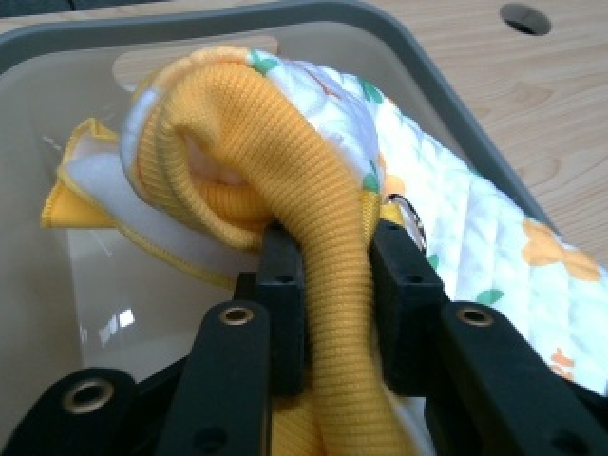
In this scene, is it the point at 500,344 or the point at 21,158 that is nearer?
the point at 500,344

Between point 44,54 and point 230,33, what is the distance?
0.082 meters

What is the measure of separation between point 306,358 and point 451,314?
0.103 ft

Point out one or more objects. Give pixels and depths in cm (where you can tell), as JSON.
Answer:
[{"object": "yellow ribbed cuff", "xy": [306, 190], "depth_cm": 8.9}, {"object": "garment", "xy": [494, 247]}]

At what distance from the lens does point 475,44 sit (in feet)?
1.175

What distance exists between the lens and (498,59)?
351 millimetres

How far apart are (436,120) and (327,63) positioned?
74 millimetres

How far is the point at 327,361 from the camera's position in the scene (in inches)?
3.22

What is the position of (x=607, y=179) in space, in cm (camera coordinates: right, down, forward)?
(21.5, -3.4, 29.7)

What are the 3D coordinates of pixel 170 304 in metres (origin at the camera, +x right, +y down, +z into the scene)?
(-0.067, 0.038, 0.203)

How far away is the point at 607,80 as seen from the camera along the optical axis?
0.358 m

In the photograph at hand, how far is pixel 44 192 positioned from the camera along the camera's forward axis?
197 mm

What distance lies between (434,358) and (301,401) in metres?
0.028

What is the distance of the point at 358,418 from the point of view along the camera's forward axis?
0.253 ft

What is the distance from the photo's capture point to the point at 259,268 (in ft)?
0.267

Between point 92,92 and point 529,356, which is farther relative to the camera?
point 92,92

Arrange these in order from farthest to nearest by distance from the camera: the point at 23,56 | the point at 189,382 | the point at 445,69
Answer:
1. the point at 445,69
2. the point at 23,56
3. the point at 189,382

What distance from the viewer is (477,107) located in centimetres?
31.7
